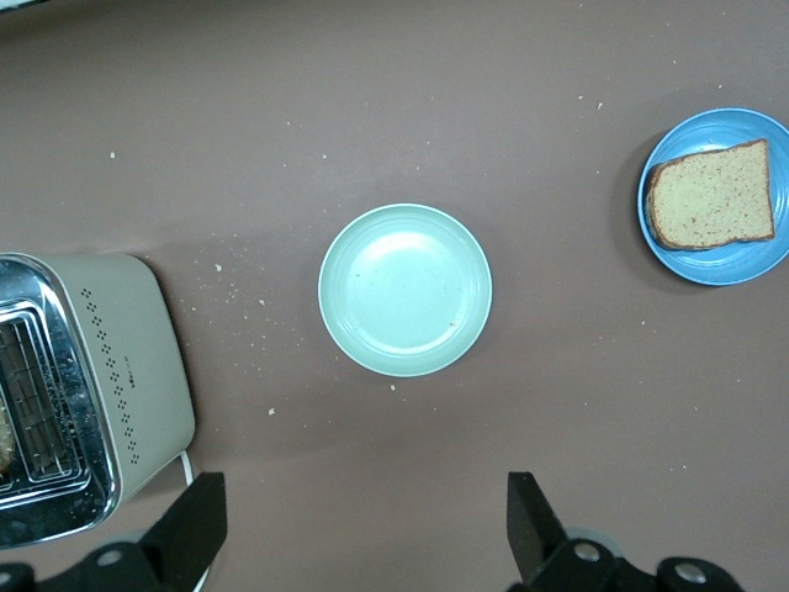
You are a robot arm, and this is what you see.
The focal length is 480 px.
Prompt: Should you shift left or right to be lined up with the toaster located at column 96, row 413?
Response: left

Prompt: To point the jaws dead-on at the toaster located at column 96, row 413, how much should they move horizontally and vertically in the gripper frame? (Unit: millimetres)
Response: 244 mm to the left and 53 mm down

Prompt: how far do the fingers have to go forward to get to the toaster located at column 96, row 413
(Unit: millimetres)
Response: 230 mm

